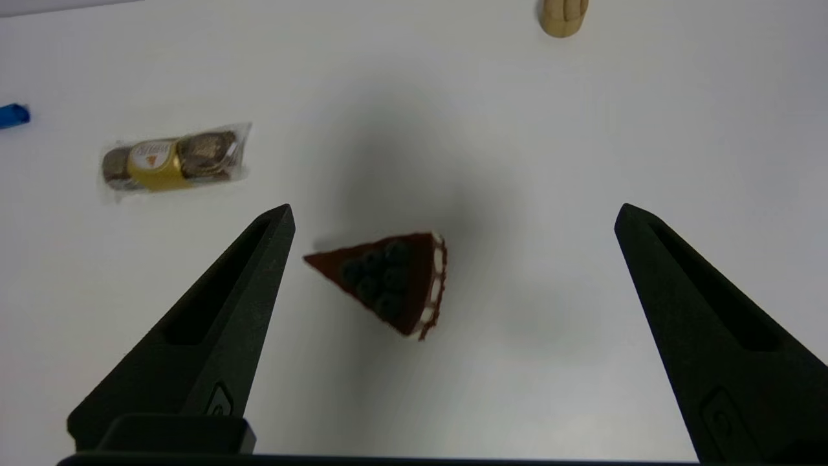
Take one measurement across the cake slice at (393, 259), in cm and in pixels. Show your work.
Actual span ≈ 5.6 cm
Endpoints: (361, 302), (413, 233)
Span in pixels = sqrt((413 - 361)^2 + (302 - 233)^2) = 86 px
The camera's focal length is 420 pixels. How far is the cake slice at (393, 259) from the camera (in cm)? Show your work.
Depth = focal length * actual span / span in pixels = 420 * 5.6 / 86 = 27.3 cm
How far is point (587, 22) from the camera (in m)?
0.337
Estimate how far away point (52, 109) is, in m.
0.404
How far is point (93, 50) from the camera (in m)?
0.411
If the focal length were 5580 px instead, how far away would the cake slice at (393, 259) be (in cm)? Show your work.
Depth = focal length * actual span / span in pixels = 5580 * 5.6 / 86 = 363.3 cm
